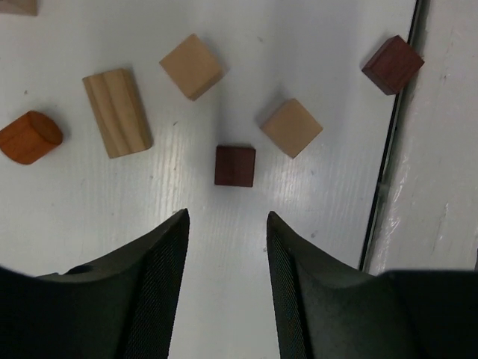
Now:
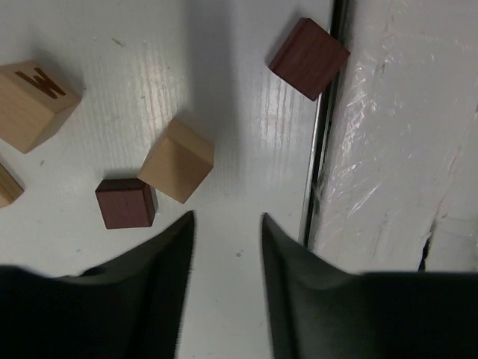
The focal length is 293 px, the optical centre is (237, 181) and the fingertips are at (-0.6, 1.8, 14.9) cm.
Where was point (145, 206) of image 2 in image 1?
[252, 167]
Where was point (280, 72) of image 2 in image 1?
[375, 69]
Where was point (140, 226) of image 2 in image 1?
[243, 185]
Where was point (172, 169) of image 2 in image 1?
[291, 126]
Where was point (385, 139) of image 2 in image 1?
[444, 136]
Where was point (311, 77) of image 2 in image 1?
[395, 76]
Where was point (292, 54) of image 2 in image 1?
[385, 58]
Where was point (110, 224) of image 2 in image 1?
[218, 179]
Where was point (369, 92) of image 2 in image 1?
[433, 96]
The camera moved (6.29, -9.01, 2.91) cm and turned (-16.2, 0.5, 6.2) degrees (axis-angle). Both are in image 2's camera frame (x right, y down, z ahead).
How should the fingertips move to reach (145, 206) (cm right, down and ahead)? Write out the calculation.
Match in image 1: (252, 167)
Lens distortion: small
With the camera's turn undone = (252, 167) rotated by (16.2, -0.5, -6.2) degrees = (244, 79)
Parallax in y = 79 - 206 = -127 px
Pixels from centre = 79 - 181 = -102 px
Depth = (focal length * move down - pixels from centre * move ahead) / parallax = (293 * (-9.01) - (-102) * 2.91) / (-127) = (-2639.93 - (-296.82)) / (-127) = -2343.11 / (-127) = 18.4 cm
Right of the camera = (x - centre x) * depth / focal length = (145 - 237) * 18.4 / 293 = -5.8 cm
Down from the camera = (y - centre y) * depth / focal length = (206 - 181) * 18.4 / 293 = 1.6 cm
From the fingertips = (right, down, depth) - fingertips = (-5.8, 1.6, 18.4) - (-0.6, 1.8, 14.9) = (-5.2, -0.2, 3.5) cm
Between the fingers? no
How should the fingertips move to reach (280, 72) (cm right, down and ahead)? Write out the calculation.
Match in image 1: (375, 69)
Lens distortion: small
With the camera's turn undone = (375, 69) rotated by (16.2, -0.5, -6.2) degrees = (376, -58)
Parallax in y = -58 - 72 = -130 px
Pixels from centre = -58 - 181 = -239 px
Depth = (focal length * move down - pixels from centre * move ahead) / parallax = (293 * (-9.01) - (-239) * 2.91) / (-130) = (-2639.93 - (-695.49)) / (-130) = -1944.44 / (-130) = 15.0 cm
Right of the camera = (x - centre x) * depth / focal length = (280 - 237) * 15.0 / 293 = 2.2 cm
Down from the camera = (y - centre y) * depth / focal length = (72 - 181) * 15.0 / 293 = -5.6 cm
From the fingertips = (right, down, depth) - fingertips = (2.2, -5.6, 15.0) - (-0.6, 1.8, 14.9) = (2.8, -7.4, 0.1) cm
Between the fingers? no
